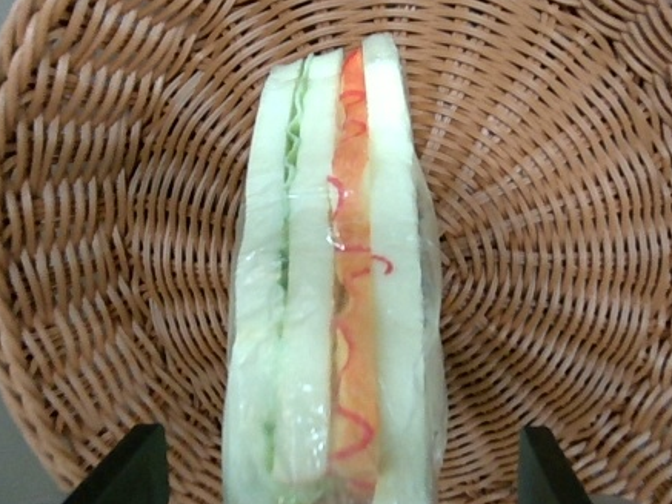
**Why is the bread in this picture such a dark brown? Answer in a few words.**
It isn't; the bread is white.

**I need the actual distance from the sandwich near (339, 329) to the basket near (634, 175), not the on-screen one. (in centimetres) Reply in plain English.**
13.7 cm

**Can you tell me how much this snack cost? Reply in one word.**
Unknown

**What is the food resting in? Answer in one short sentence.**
It is resting in a brown woven basket.

